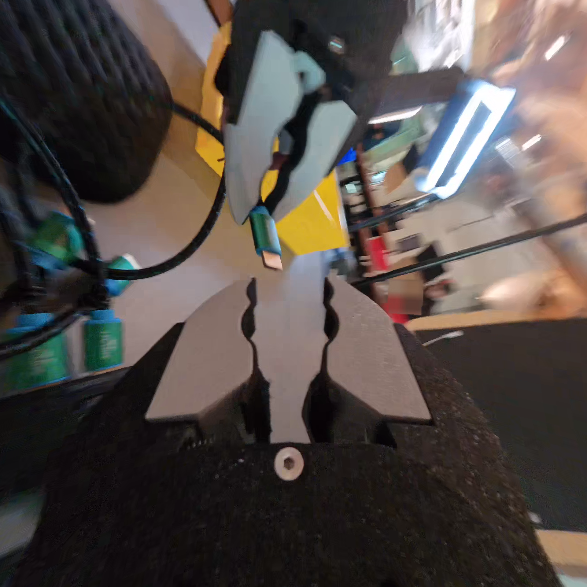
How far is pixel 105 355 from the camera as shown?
135 millimetres

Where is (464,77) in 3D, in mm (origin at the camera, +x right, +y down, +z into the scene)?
(645, -815, 928)

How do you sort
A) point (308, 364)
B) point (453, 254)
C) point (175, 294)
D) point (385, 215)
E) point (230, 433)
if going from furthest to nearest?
1. point (453, 254)
2. point (385, 215)
3. point (308, 364)
4. point (175, 294)
5. point (230, 433)

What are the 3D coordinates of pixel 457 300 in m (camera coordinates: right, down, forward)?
(3.175, 0.127, 4.768)

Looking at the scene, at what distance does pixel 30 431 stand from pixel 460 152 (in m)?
0.972

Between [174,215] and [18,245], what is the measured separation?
0.132 metres

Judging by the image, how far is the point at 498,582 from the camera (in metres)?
0.037

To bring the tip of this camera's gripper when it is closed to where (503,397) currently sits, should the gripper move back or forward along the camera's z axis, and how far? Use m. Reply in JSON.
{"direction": "forward", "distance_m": 0.250}

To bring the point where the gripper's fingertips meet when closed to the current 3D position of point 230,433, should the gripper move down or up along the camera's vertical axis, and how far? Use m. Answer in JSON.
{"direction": "down", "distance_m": 0.041}

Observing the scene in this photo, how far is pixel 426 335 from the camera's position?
1.552 ft

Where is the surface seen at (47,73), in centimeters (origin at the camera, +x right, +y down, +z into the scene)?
(-14.7, -13.2, 14.8)

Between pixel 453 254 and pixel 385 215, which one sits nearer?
pixel 385 215

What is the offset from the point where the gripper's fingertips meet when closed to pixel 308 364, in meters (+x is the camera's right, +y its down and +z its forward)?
(0.027, 0.129, 0.271)

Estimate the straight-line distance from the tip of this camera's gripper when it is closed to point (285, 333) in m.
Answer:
0.241

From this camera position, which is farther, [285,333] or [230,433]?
[285,333]

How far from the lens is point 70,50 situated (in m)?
0.163

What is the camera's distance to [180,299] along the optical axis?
0.219 m

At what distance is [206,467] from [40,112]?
0.207 meters

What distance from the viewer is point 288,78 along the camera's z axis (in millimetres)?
125

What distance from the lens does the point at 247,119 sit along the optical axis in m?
0.127

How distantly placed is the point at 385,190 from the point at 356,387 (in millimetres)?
3130

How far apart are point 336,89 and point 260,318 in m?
0.247

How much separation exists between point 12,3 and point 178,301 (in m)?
0.196

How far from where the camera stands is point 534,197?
313.1 cm

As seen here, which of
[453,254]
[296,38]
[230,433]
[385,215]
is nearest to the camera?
[230,433]

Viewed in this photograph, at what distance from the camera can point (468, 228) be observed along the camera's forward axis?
4.913 metres

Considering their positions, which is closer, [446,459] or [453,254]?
[446,459]
